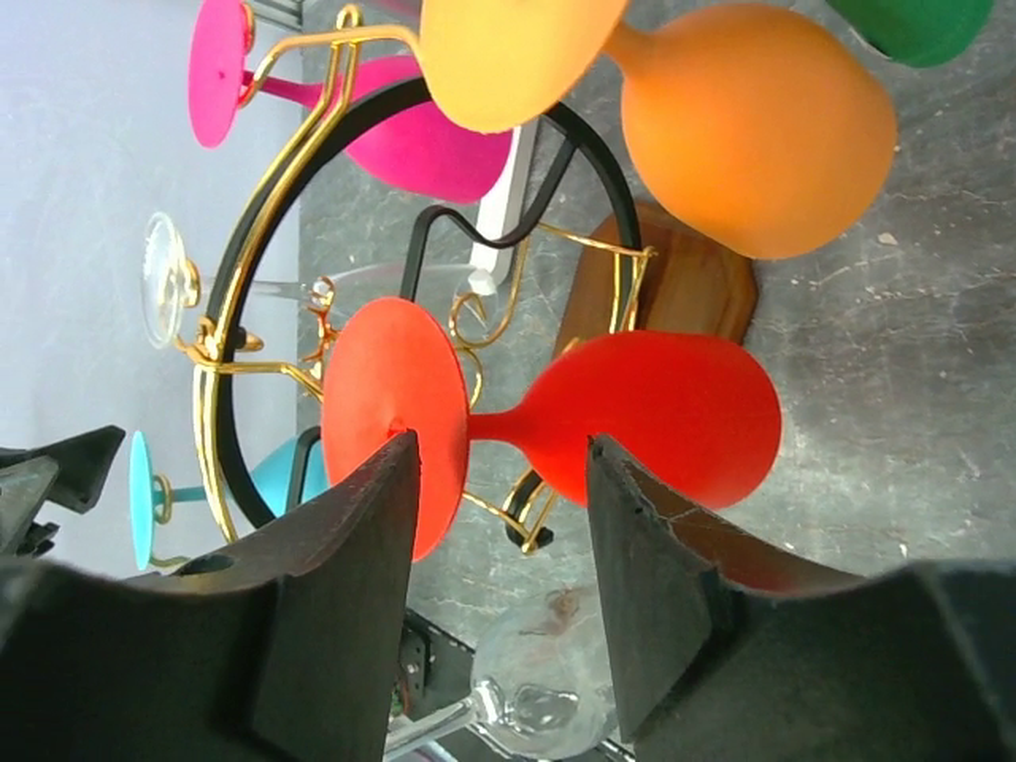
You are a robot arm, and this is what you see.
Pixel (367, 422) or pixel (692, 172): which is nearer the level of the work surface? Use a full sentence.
The one that's lower is pixel (692, 172).
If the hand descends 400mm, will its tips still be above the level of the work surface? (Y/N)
N
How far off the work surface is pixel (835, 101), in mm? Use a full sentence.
Measured up from the work surface, pixel (835, 101) is at 152mm.
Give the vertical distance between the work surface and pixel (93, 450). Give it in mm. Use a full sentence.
Measured up from the work surface, pixel (93, 450) is at 277mm.
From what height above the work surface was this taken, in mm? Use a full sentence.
The camera is 361mm above the work surface.
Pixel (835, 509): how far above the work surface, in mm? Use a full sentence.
Relative to the work surface, the height of pixel (835, 509) is 0mm.
